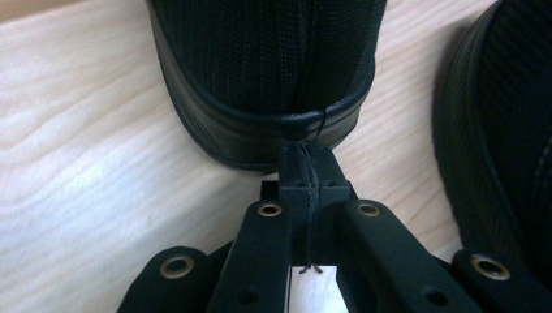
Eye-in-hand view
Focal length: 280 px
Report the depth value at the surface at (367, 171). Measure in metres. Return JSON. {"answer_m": 0.132}
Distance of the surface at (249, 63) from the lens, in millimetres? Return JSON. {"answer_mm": 85}
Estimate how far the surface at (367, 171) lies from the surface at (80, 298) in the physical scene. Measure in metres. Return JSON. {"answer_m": 0.126}
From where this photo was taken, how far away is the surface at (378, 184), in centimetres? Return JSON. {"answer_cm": 13.1}
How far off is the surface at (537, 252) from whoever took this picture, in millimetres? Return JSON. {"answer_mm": 91}
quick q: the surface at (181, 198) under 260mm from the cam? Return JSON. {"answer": true}
